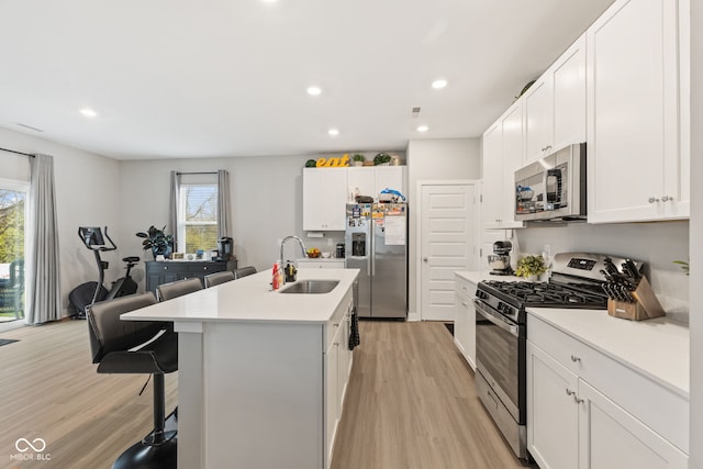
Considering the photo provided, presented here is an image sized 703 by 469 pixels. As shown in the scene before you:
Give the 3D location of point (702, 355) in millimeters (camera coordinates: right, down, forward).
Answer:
(644, 222, 553)

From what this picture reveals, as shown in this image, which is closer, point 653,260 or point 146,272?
point 653,260

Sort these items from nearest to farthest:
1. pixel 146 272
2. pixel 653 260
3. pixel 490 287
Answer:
pixel 653 260
pixel 490 287
pixel 146 272

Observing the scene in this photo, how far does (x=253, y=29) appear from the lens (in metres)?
2.14

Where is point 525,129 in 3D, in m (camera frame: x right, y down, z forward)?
(1.37, -0.83, 2.37)

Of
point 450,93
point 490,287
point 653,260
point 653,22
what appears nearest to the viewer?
point 653,22

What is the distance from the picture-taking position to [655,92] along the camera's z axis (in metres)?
1.22

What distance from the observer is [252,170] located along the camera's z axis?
5.47 m

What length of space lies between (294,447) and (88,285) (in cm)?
526

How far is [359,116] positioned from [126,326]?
3.13 metres

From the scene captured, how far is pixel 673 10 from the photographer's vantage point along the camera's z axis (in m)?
1.14

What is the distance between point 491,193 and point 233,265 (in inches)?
164

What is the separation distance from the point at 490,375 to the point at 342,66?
269 cm

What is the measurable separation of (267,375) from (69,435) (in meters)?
1.60

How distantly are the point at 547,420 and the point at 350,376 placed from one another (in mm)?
1599

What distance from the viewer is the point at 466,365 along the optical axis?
2928mm

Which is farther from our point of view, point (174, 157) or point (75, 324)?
point (174, 157)

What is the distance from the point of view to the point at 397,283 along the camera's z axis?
14.7 feet

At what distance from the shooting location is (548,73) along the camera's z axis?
6.72 feet

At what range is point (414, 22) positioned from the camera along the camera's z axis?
2.08m

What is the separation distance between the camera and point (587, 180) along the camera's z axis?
1688 millimetres

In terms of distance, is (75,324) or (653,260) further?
(75,324)

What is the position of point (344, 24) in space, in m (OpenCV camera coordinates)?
(-0.05, -1.46, 2.10)
